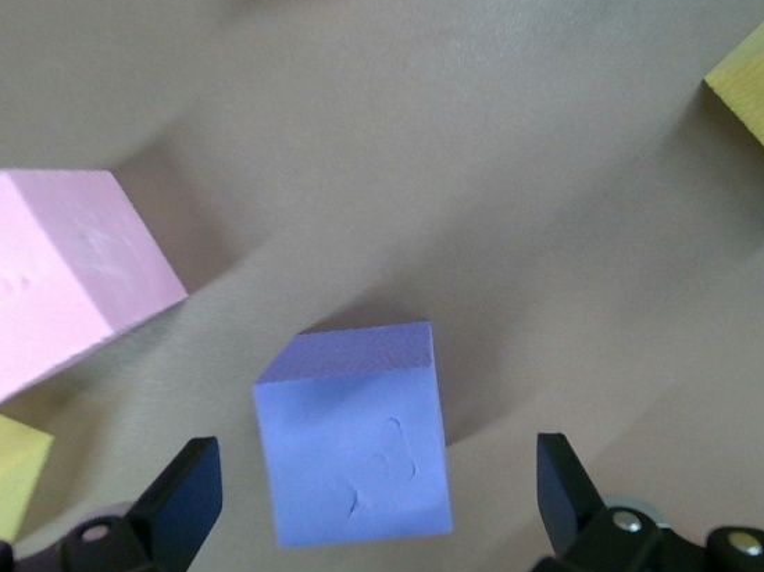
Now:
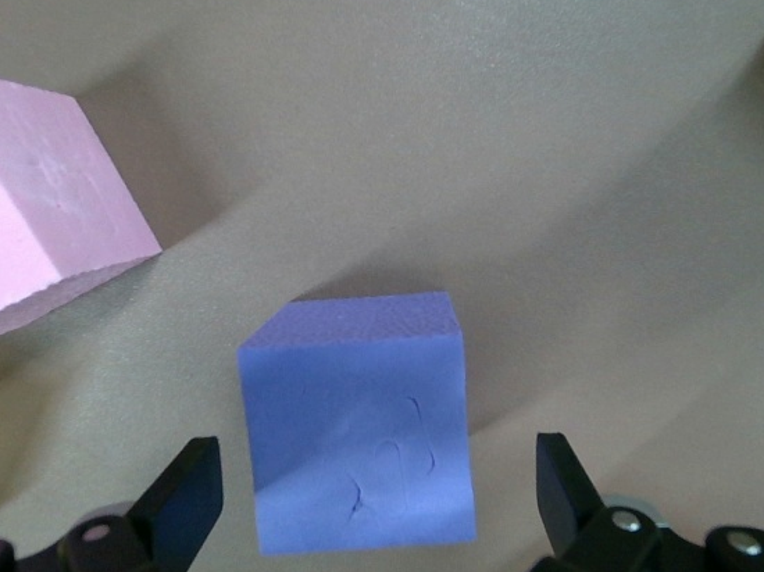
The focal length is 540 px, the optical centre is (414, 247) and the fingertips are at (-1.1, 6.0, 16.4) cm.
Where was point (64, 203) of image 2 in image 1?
[109, 267]
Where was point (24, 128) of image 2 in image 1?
[75, 208]
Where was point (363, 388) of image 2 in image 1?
[355, 411]
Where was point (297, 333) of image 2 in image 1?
[301, 367]
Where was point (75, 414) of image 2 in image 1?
[121, 434]
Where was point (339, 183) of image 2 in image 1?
[334, 233]
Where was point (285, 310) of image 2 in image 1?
[293, 342]
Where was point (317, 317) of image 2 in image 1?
[319, 350]
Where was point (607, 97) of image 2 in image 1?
[560, 150]
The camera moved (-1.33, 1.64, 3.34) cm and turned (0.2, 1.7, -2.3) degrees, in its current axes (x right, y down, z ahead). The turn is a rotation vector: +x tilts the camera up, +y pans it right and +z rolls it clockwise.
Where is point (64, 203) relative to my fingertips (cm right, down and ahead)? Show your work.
In image 1: (109, 267)
Lens distortion: small
With the camera's turn undone = (109, 267) rotated by (-0.2, -1.7, 2.3) degrees = (87, 256)
Disparity in y = 256 − 203 = 53 px
Pixels from centre = 256 − 247 = 9 px
Depth = (focal length × move down − pixels from centre × move ahead) ÷ disparity = (540 × 1.64 − 9 × 3.34) ÷ 53 = (885.6 − 30.06) ÷ 53 = 855.54 ÷ 53 = 16.1 cm
Right of the camera = (x − centre x) × depth ÷ focal length = (64 − 414) × 16.1 ÷ 540 = -10.4 cm
Down from the camera = (y − centre y) × depth ÷ focal length = (203 − 247) × 16.1 ÷ 540 = -1.3 cm
Offset = (right, down, depth) − fingertips = (-10.4, -1.3, 16.1) − (-1.1, 6.0, 16.4) = (-9.3, -7.3, -0.3) cm
Between the fingers? no
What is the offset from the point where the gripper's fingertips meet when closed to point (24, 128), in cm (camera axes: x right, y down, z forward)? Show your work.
In image 1: (75, 208)
Lens distortion: small
With the camera's turn undone = (75, 208) rotated by (-0.2, -1.7, 2.3) degrees = (54, 195)
Disparity in y = 195 − 128 = 67 px
Pixels from centre = 195 − 247 = -52 px
Depth = (focal length × move down − pixels from centre × move ahead) ÷ disparity = (540 × 1.64 − (-52) × 3.34) ÷ 67 = (885.6 − (-173.68)) ÷ 67 = 1059.28 ÷ 67 = 15.8 cm
Right of the camera ≈ -11.6 cm
Down from the camera ≈ -3.6 cm
Offset = (right, down, depth) − fingertips = (-11.6, -3.6, 15.8) − (-1.1, 6.0, 16.4) = (-10.5, -9.6, -0.6) cm
Between the fingers? no
